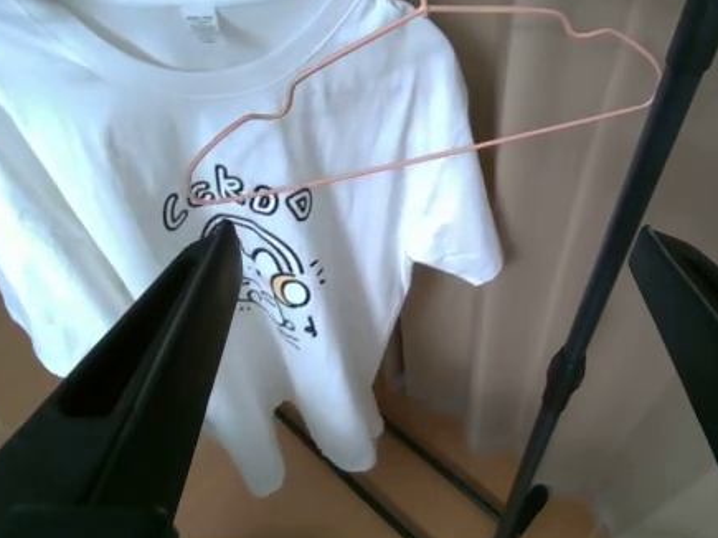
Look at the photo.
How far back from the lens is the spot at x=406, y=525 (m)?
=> 1.166 m.
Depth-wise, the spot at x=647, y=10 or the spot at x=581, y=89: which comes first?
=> The spot at x=647, y=10.
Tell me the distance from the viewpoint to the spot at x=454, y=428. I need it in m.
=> 1.295 m.
